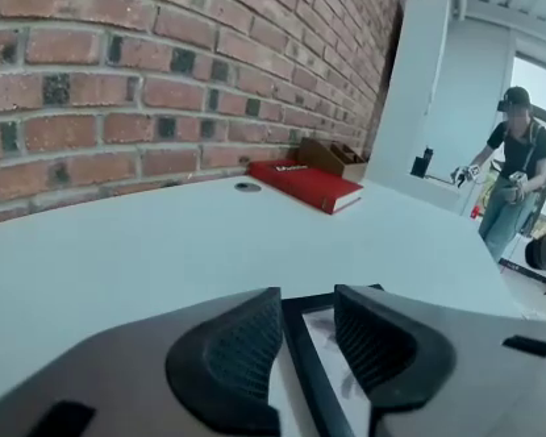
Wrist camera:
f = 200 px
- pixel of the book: (309, 187)
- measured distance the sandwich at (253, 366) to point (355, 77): can't see any sandwich
